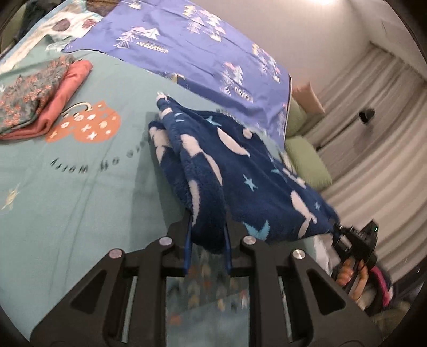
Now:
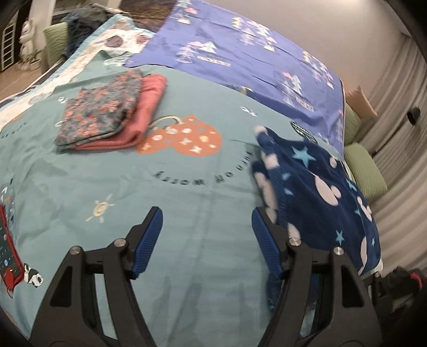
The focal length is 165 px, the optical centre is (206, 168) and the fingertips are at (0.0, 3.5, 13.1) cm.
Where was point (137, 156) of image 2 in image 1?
[44, 144]
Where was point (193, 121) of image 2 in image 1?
[101, 107]
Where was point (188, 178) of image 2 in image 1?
[76, 165]
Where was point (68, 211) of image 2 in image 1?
out of view
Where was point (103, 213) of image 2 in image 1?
[12, 201]
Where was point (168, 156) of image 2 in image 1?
[67, 144]
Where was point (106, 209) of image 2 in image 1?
[14, 197]
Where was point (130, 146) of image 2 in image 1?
[42, 134]
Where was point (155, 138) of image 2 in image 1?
[63, 126]
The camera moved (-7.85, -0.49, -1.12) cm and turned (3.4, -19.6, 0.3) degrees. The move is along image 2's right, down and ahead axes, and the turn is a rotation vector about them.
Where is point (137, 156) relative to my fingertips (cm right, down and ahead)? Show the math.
In image 1: (44, 144)
Lens distortion: too large to triangulate
Depth by eye ≈ 25.5 cm
Right of the camera ≈ -11.5 cm
Down from the camera ≈ -2.1 cm
From the fingertips = (right, down, depth) - fingertips = (-11.5, -2.1, 25.5) - (0.0, 3.5, 13.1) = (-11.5, -5.6, 12.4) cm
Between the fingers? no
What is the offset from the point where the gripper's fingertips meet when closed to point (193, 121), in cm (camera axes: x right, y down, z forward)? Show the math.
In image 1: (101, 107)
Lens distortion: too large to triangulate
Depth by eye ≈ 32.1 cm
Right of the camera ≈ -2.6 cm
Down from the camera ≈ -9.6 cm
From the fingertips = (right, down, depth) - fingertips = (-2.6, -9.6, 32.1) - (0.0, 3.5, 13.1) = (-2.6, -13.1, 19.0) cm
Between the fingers? no
